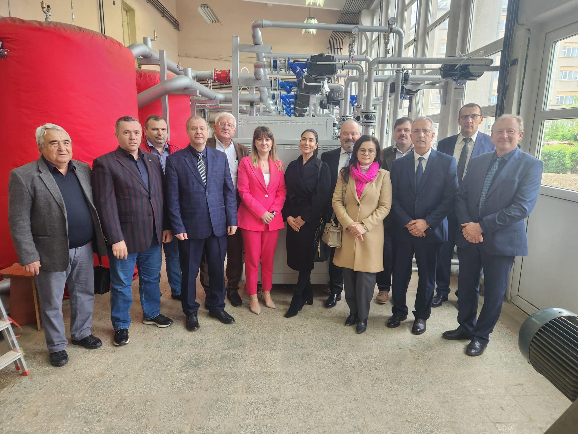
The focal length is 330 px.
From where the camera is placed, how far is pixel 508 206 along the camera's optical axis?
2.09 metres

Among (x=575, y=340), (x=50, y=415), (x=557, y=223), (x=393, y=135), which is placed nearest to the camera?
(x=575, y=340)

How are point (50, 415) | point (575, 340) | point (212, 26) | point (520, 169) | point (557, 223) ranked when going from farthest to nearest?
point (212, 26) > point (557, 223) > point (520, 169) > point (50, 415) > point (575, 340)

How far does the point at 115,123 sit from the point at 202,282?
152 centimetres

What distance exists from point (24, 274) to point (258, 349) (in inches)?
72.0

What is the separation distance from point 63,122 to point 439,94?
5.33m

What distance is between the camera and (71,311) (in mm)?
2393

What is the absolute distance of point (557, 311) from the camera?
109 centimetres

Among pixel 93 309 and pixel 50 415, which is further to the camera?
pixel 93 309

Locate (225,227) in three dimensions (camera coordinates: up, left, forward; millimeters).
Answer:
(-80, 500, 2613)

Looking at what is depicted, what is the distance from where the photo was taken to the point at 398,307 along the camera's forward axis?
103 inches

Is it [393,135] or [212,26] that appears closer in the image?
[393,135]

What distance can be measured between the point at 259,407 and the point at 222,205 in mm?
1403

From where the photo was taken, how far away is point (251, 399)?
1.83m

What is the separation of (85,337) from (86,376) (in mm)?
369

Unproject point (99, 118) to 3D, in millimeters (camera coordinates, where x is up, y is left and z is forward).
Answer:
(897, 1721, 2993)

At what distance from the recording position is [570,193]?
2.42 meters

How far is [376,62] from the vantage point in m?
3.01

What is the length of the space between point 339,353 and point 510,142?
5.87ft

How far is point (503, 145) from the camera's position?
214cm

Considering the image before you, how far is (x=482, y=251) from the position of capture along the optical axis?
2245 mm

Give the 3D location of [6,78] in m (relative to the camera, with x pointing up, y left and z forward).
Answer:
(1.10, 2.24, 2.62)

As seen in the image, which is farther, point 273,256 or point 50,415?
point 273,256
